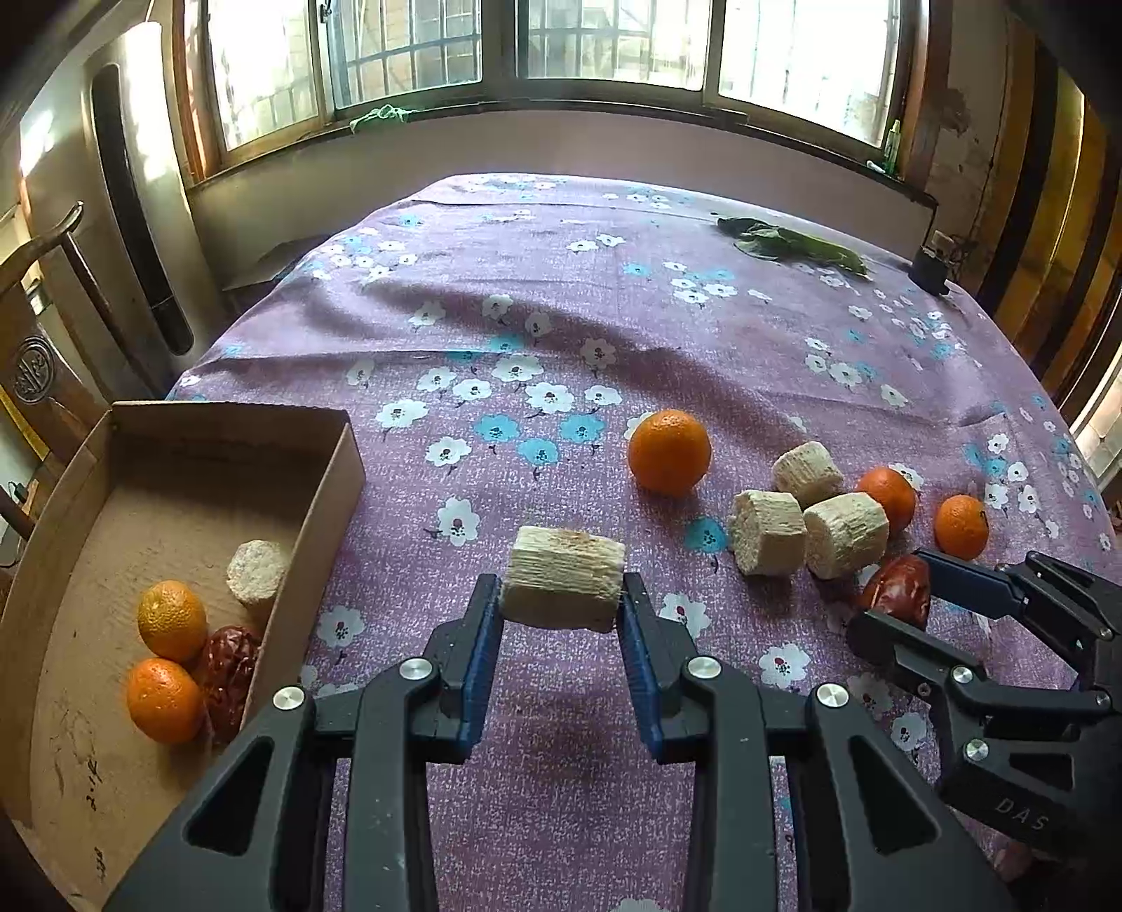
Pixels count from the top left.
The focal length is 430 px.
### If the wrinkled red date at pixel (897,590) slid into the pale cut chunk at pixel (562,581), which way would the pale cut chunk get knocked from the camera's view, left or right?
A: right B: left
B: left

### After a horizontal flip of the picture, would the pale cut chunk sit further to the right or left than the wrinkled red date?
A: left B: right
B: right

